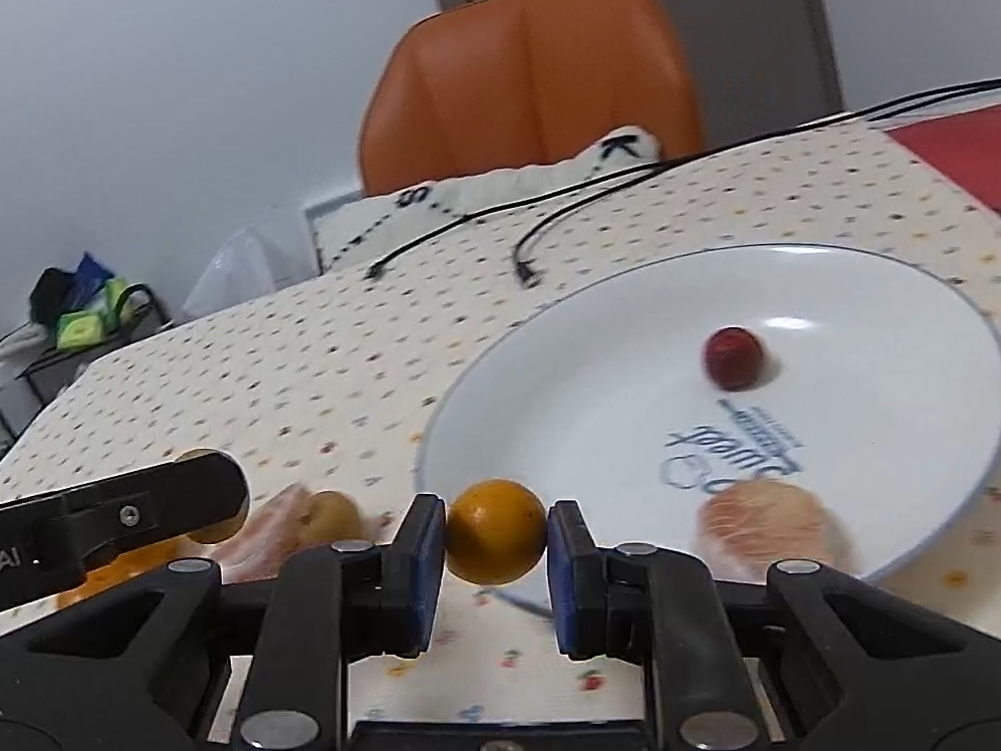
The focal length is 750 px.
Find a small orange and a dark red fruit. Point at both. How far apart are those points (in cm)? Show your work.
Small orange: pixel (499, 521), depth ≈ 13.1 cm
Dark red fruit: pixel (733, 357), depth ≈ 28.4 cm
Offset in the image plane ≈ 9.3 cm
Depth offset = 28.4 - 13.1 = 15.3 cm
Total distance = √(offset in the image plane² + depth offset²) = √(9.3² + 15.3²) = 17.9 cm
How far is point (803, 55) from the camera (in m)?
1.630
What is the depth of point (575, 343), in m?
0.322
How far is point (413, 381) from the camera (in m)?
0.399
